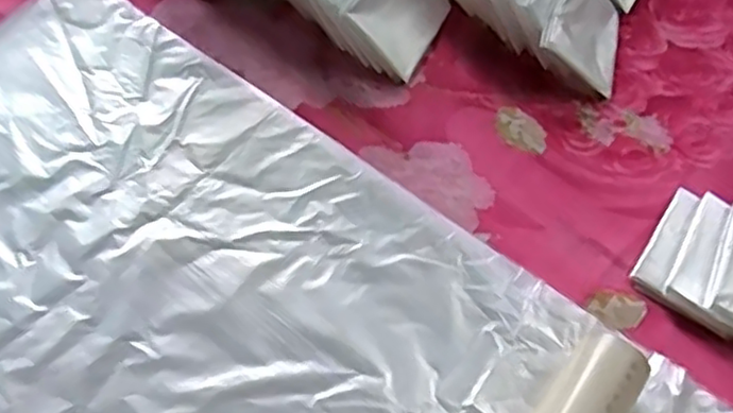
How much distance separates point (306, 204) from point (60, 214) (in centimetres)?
13.9

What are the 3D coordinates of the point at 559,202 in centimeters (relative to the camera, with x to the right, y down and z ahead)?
(12.3, -0.3, 45.5)

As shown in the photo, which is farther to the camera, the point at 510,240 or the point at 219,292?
the point at 510,240

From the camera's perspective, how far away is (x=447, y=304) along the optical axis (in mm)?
405

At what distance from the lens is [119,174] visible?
0.426 meters

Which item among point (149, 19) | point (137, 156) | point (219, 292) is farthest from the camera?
point (149, 19)

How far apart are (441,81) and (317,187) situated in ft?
0.411

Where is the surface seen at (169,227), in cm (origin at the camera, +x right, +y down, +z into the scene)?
(-11.3, 1.2, 41.1)

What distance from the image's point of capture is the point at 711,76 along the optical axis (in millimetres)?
527

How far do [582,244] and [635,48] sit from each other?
0.180 m

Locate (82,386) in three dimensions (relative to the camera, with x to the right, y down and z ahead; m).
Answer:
(-0.142, 0.090, 0.358)

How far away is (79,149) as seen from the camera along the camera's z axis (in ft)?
1.416

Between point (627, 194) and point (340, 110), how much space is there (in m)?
0.195

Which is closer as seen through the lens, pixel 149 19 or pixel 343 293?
pixel 343 293

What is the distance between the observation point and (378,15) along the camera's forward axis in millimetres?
481

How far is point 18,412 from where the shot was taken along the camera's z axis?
350 millimetres

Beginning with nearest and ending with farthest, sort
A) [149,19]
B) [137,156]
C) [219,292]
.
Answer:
[219,292]
[137,156]
[149,19]

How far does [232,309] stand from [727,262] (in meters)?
0.291

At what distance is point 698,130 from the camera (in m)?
0.498

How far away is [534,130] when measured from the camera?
48.0cm

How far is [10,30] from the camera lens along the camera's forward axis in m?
0.463

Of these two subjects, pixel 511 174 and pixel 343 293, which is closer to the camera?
pixel 343 293

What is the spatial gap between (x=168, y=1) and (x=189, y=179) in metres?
0.150
